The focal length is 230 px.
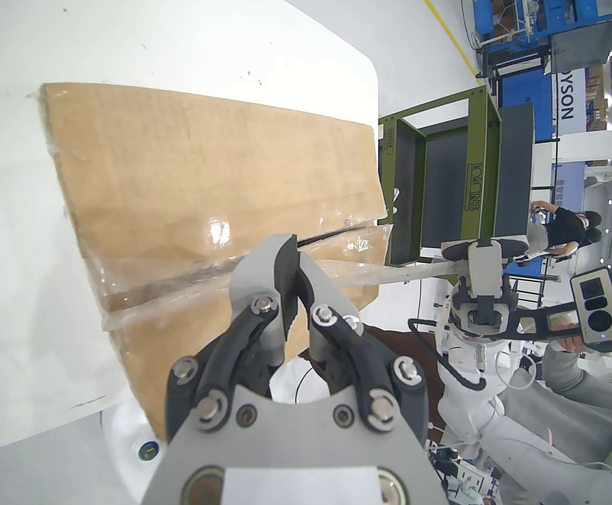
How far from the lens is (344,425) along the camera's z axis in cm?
5.6

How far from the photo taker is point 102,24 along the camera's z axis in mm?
219

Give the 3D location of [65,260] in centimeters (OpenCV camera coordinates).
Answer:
(-24.8, 0.7, 23.0)

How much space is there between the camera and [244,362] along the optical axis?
75 millimetres

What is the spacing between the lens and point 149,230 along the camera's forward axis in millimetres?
137

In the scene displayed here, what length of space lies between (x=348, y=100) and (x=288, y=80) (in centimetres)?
17.3

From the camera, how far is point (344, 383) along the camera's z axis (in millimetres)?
74

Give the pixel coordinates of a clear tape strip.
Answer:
(412,273)

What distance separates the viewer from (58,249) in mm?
225

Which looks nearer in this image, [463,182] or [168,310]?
[168,310]

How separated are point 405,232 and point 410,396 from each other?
1.203m

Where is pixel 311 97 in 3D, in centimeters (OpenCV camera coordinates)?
(2.9, -30.0, 42.8)

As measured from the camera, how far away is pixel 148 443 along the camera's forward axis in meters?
0.518

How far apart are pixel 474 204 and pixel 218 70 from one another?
2.712ft

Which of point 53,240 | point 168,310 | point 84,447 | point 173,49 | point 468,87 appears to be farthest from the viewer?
point 468,87

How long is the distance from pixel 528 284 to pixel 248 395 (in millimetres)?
4649

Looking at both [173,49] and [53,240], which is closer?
[53,240]

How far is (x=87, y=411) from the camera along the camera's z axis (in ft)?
0.831
